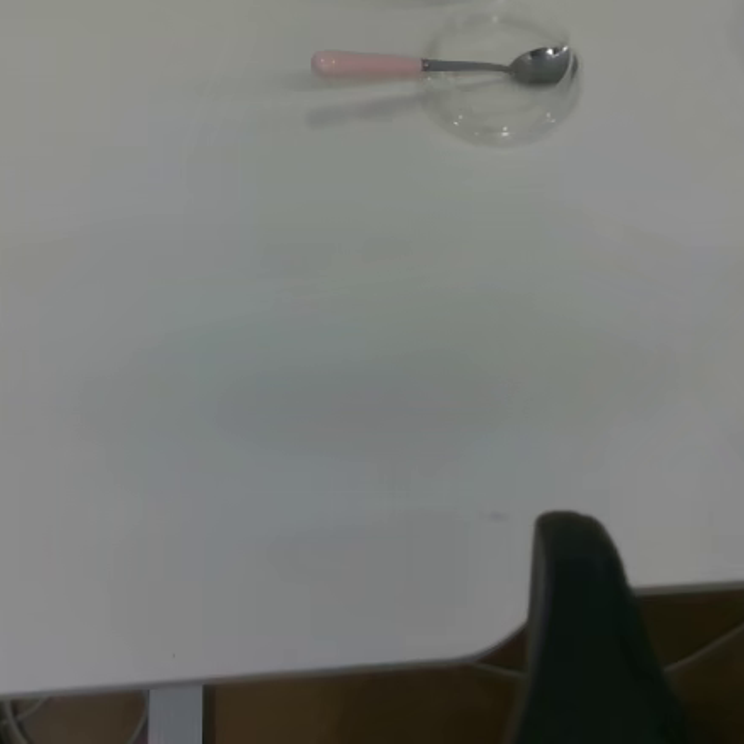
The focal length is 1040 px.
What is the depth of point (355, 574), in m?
0.462
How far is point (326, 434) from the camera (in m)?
0.489
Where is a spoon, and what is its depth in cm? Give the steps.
Location: (544, 65)
Endpoints: (315, 71), (569, 65)
Size in pixels = sqrt((569 - 315)^2 + (71 - 65)^2) = 254 px
Actual size ≈ 13.8 cm
Distance from the camera = focal length * actual size / size in pixels = 1040 * 13.8 / 254 = 56.5 cm
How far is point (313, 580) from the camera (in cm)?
46.1
